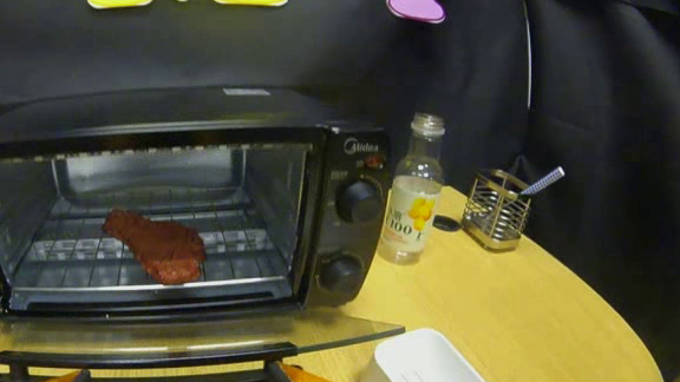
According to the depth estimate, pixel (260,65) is 57 cm from the camera.
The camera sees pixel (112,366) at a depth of 11 cm.
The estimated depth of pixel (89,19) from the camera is 42 cm.
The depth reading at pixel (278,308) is 30 cm.
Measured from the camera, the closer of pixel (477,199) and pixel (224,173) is pixel (224,173).
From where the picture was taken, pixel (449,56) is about 76 cm away.
